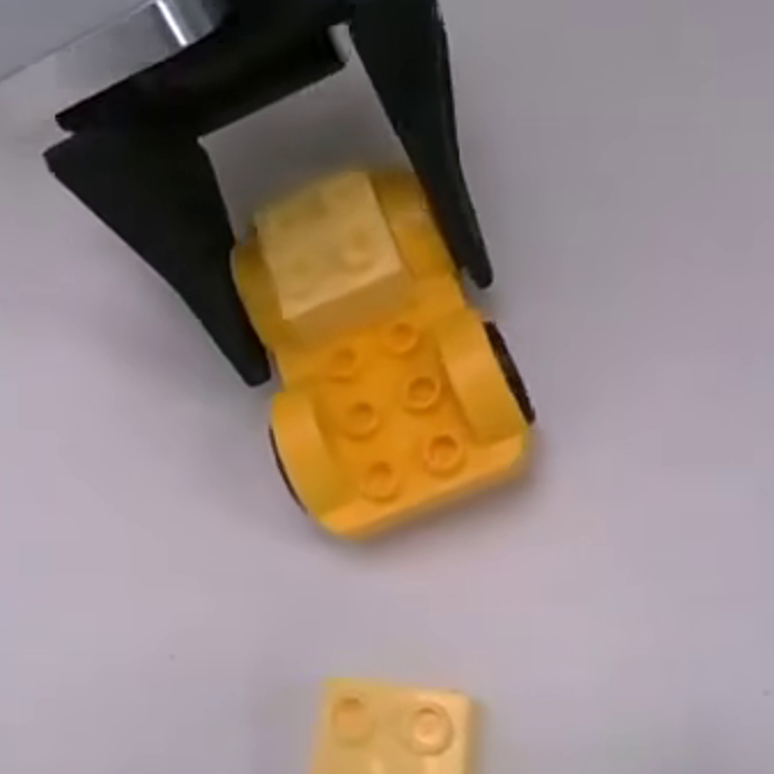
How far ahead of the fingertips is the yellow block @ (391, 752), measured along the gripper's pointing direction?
2.1 in

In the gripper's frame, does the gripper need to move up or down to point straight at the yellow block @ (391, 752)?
down

